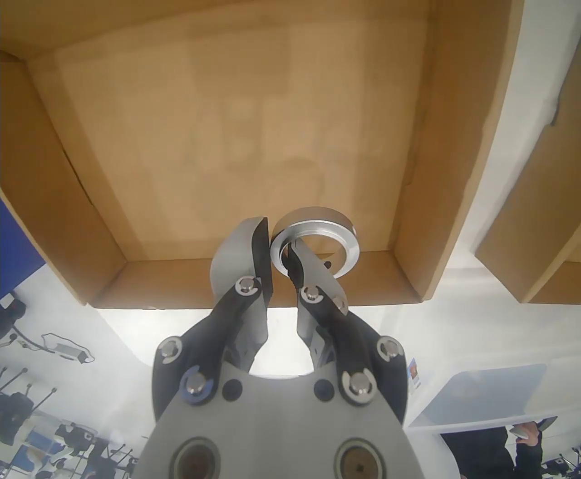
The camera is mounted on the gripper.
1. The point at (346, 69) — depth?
about 14.5 centimeters
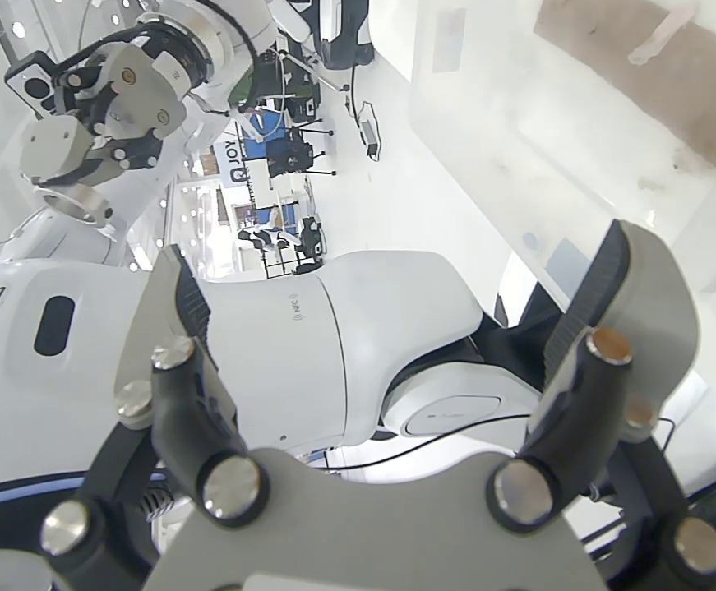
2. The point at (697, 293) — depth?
about 25.4 centimeters
